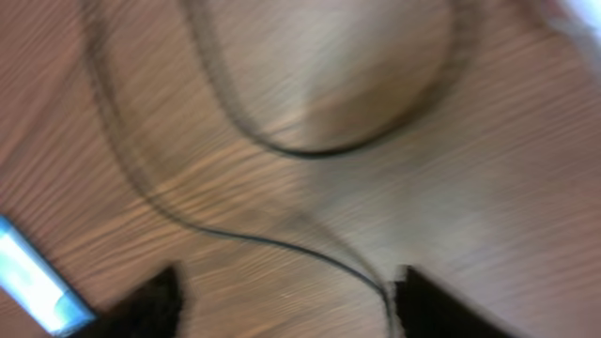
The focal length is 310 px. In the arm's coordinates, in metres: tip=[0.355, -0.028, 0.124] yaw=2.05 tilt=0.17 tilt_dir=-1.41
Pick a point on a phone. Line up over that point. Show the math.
Phone: pixel (32, 282)
Going straight down, the gripper lands at: (328, 149)
Offset right in the image ≈ -0.306 m
Offset up in the image ≈ -0.162 m
Image right, in the arm's axes = (cos(yaw), sin(yaw)) = (cos(2.05), sin(2.05)) = (-0.461, 0.887)
Image up, in the arm's axes = (-sin(yaw), cos(yaw)) = (-0.887, -0.461)
Move = offset right × image right + offset up × image up = -0.306 × (-0.461, 0.887) + (-0.162) × (-0.887, -0.461) = (0.285, -0.197) m
Target = tip + move = (0.355, -0.028) + (0.285, -0.197) = (0.640, -0.225) m
Length of the move = √(0.285² + (-0.197)²) = 0.346 m
Lined up to begin with (within 0.02 m)? 0.346 ≥ 0.02, so no
